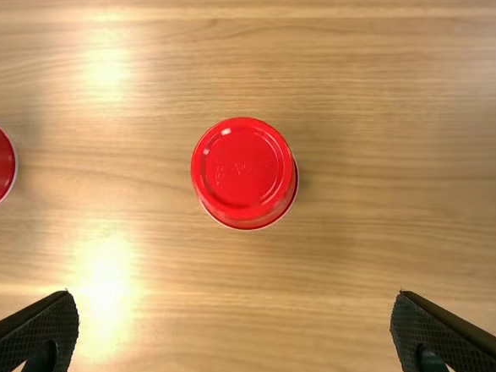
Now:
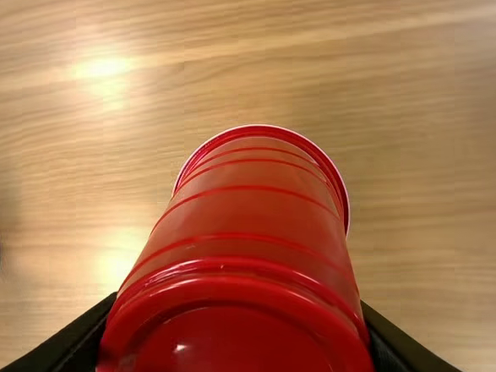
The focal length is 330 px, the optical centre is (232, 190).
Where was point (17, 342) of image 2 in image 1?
[21, 257]
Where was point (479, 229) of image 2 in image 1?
[453, 195]
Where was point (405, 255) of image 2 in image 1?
[388, 211]
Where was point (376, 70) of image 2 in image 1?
[382, 48]
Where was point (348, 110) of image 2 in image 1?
[354, 79]
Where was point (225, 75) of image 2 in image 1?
[250, 35]
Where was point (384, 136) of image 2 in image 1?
[382, 106]
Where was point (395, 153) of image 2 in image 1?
[390, 121]
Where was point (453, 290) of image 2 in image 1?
[426, 246]
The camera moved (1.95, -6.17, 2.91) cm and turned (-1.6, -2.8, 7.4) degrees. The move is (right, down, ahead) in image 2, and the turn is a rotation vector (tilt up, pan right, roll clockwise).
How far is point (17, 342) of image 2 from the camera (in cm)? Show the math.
In image 1: (21, 257)
Lens distortion: small
Corrected for the turn = (21, 257) rotated by (1.6, 2.8, -7.4) degrees = (54, 270)
Parallax in y = 270 − 342 = -72 px
Pixels from centre = 270 − 190 = 80 px
Depth = (focal length × move down − pixels from centre × move ahead) / parallax = (330 × (-6.17) − 80 × 2.91) / (-72) = (-2036.1 − 232.8) / (-72) = -2268.9 / (-72) = 31.5 cm
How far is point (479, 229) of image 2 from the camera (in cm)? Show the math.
In image 1: (453, 195)
Lens distortion: small
Corrected for the turn = (453, 195) rotated by (1.6, 2.8, -7.4) degrees = (476, 155)
Parallax in y = 155 − 229 = -74 px
Pixels from centre = 155 − 190 = -35 px
Depth = (focal length × move down − pixels from centre × move ahead) / parallax = (330 × (-6.17) − (-35) × 2.91) / (-74) = (-2036.1 − (-101.85)) / (-74) = -1934.25 / (-74) = 26.1 cm
